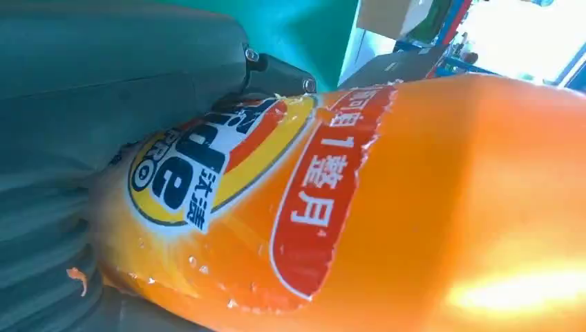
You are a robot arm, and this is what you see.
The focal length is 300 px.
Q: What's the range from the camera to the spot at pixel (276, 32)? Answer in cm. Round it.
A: 50
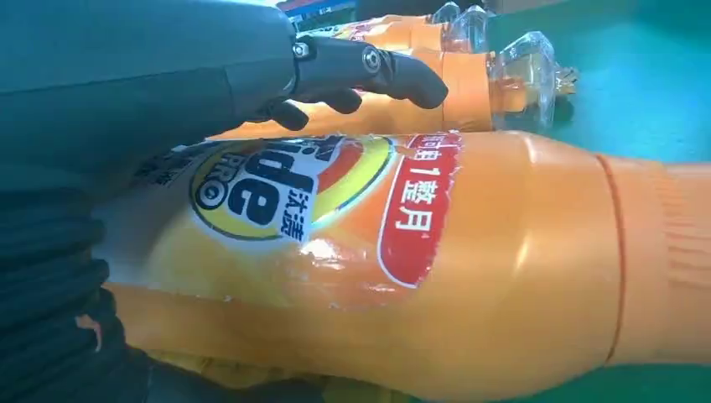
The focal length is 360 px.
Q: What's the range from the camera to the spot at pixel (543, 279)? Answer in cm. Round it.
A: 8
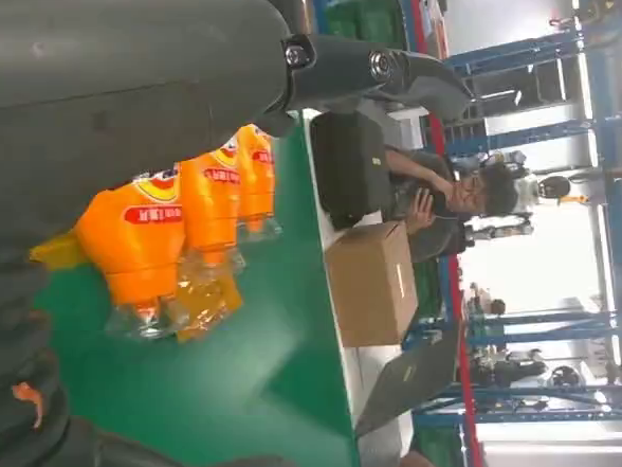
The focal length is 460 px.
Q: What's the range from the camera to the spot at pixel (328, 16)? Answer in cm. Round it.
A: 260
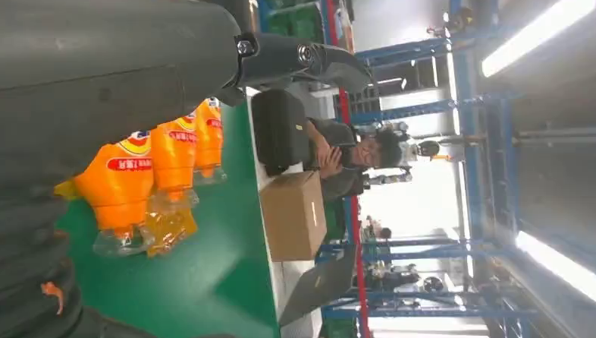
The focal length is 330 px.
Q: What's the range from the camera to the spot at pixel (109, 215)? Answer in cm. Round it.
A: 33
